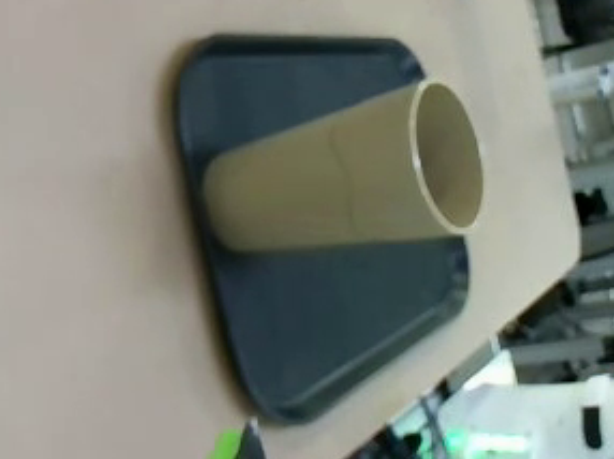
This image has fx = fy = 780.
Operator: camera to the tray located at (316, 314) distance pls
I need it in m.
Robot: Close to 0.559 meters.
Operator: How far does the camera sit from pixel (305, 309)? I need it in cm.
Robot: Around 55.0 centimeters.
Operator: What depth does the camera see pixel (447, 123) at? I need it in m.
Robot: Around 0.446 meters.
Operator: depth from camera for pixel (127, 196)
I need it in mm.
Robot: Maybe 440 millimeters.
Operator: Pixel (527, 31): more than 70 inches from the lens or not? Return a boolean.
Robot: false
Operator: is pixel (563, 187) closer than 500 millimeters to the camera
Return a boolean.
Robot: false
